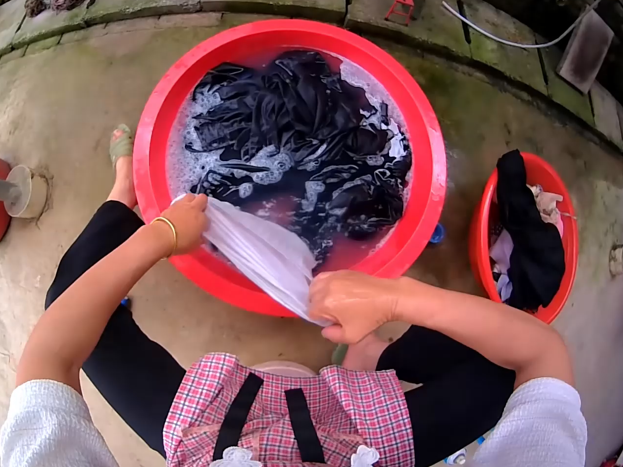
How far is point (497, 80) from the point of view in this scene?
990 millimetres

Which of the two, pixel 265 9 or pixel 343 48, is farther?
pixel 265 9

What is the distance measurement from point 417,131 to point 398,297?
20.38 inches

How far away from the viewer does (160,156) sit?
0.603 meters

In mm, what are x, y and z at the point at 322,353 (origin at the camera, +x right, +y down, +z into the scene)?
(34, 326, 776)

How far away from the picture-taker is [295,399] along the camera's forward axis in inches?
17.25

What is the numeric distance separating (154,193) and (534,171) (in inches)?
43.41

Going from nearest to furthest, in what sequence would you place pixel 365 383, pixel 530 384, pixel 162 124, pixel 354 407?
1. pixel 530 384
2. pixel 354 407
3. pixel 365 383
4. pixel 162 124

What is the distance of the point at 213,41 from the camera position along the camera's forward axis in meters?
0.616

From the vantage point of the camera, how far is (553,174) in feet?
2.543

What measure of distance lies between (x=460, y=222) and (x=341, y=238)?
43.0 centimetres

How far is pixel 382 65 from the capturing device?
2.265 feet

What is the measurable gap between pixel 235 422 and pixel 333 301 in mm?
262

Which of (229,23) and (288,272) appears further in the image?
(229,23)

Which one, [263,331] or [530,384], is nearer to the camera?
[530,384]

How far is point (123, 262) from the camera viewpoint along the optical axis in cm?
30.8

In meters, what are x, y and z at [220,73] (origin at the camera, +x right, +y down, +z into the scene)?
(-0.224, -0.407, 0.665)

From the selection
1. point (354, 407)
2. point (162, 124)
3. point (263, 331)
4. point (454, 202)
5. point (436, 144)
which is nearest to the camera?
point (354, 407)

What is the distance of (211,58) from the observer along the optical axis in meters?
0.671

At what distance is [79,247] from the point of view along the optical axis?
40.4cm

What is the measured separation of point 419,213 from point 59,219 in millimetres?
1014

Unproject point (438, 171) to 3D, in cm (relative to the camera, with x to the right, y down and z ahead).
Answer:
(30.5, -14.4, 66.7)

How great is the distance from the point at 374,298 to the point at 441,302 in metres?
0.080
